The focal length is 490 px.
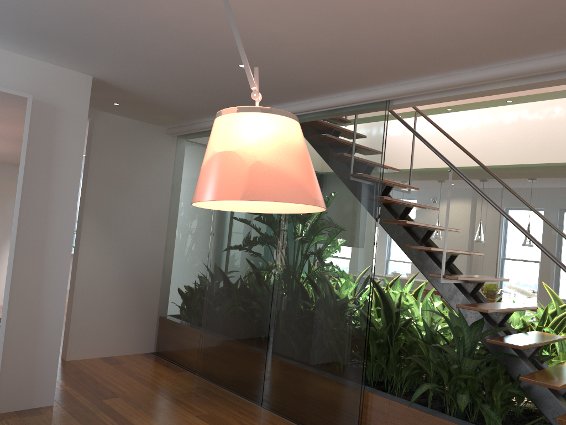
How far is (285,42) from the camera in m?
2.60

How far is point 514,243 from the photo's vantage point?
494 cm

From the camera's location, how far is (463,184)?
5409 mm

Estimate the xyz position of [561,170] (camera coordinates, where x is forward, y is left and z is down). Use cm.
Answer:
(470, -267, -41)

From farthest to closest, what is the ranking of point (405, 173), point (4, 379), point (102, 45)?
point (405, 173) → point (4, 379) → point (102, 45)

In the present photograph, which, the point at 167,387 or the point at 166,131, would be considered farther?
the point at 166,131

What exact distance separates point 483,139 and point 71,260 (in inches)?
286

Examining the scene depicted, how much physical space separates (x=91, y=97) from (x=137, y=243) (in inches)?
60.1

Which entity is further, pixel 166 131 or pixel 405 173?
pixel 405 173

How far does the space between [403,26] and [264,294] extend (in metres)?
2.33

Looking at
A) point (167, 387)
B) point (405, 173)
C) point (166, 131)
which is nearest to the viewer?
point (167, 387)

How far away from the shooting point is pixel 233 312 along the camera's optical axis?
4164mm

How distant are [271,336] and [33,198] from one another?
197cm

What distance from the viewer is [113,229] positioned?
478 centimetres

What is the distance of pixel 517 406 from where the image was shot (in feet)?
10.1

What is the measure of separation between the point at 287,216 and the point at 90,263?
2.08 metres

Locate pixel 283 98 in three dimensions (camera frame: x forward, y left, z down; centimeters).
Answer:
(365, -1, -85)

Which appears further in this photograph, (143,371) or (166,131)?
(166,131)

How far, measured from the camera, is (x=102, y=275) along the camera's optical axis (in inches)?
186

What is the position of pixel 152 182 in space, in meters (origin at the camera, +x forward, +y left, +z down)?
(5.05, 1.35, -0.31)

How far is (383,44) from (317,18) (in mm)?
416

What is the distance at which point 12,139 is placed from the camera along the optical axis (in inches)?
123

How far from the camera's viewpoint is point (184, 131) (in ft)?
16.1
